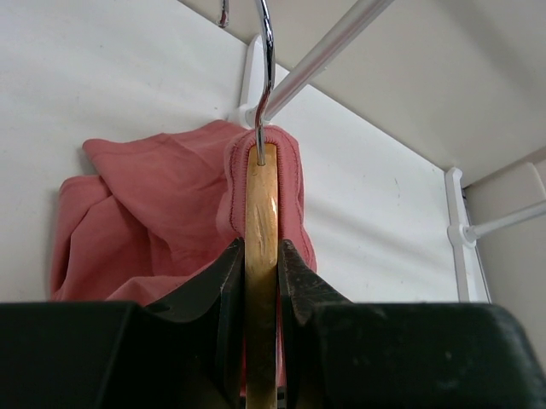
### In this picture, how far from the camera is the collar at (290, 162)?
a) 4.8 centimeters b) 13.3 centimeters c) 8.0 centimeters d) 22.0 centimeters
b) 13.3 centimeters

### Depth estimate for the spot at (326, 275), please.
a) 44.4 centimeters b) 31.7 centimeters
a) 44.4 centimeters

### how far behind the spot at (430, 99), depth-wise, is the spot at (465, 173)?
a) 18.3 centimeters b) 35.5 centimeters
a) 18.3 centimeters

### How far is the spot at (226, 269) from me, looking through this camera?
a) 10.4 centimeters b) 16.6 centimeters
a) 10.4 centimeters

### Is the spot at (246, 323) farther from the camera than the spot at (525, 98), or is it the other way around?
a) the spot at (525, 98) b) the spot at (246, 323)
a) the spot at (525, 98)

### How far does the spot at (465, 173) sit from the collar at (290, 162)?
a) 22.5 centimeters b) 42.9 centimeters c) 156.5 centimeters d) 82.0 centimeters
d) 82.0 centimeters

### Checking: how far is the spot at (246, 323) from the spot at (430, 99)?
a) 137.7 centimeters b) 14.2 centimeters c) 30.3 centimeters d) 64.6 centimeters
d) 64.6 centimeters

